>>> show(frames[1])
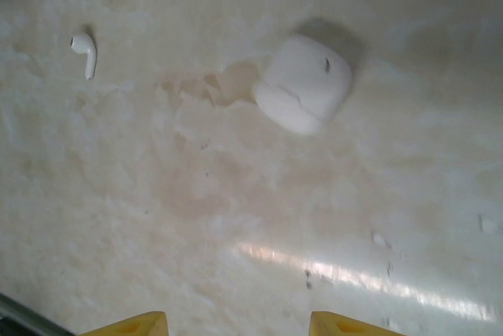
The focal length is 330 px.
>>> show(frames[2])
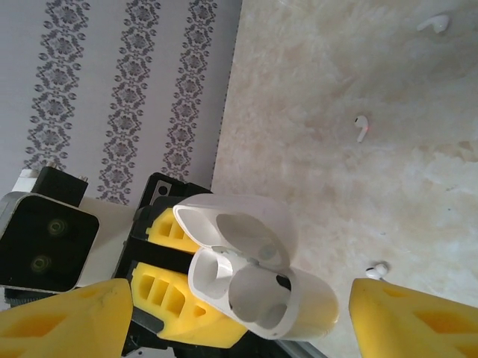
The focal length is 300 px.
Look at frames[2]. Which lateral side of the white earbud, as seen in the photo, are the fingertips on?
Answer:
left
